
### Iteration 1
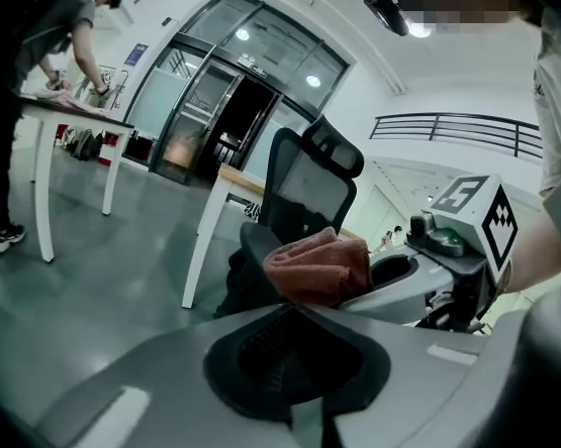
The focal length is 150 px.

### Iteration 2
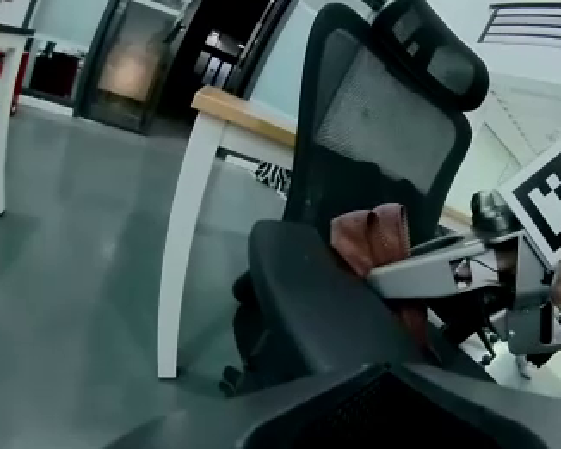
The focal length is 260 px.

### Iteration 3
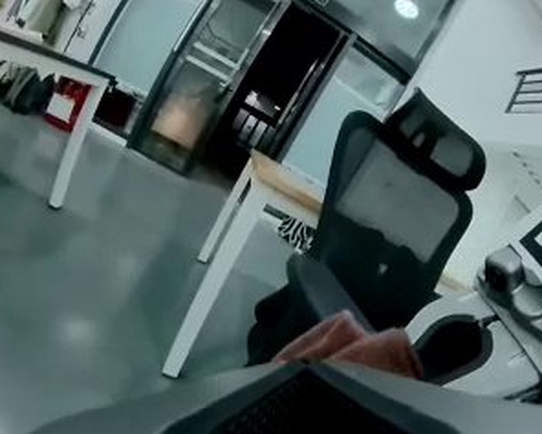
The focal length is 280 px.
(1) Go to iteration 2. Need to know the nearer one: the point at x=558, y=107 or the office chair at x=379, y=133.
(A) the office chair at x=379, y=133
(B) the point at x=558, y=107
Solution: A
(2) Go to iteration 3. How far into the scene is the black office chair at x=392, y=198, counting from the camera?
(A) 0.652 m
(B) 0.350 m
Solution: A
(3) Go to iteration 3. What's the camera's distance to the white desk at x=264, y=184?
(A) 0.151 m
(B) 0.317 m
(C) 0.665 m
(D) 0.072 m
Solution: C
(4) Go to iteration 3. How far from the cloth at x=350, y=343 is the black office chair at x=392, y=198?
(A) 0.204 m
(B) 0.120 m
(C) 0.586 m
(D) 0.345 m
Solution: C
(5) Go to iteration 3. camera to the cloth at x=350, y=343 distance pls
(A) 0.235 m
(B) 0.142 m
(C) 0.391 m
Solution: B
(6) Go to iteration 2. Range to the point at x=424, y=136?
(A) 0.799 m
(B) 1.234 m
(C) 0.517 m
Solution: C
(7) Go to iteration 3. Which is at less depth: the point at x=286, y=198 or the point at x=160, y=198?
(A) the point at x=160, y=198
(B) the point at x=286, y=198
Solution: B
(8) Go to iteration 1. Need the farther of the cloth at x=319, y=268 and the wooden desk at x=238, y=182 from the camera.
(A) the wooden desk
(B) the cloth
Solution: A
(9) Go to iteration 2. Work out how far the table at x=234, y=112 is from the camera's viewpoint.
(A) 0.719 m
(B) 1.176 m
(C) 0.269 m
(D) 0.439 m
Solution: D
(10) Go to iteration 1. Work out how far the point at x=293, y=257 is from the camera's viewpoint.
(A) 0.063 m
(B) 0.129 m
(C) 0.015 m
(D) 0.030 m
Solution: B
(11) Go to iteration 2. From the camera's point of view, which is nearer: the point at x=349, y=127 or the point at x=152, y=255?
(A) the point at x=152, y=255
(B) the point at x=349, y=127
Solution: B
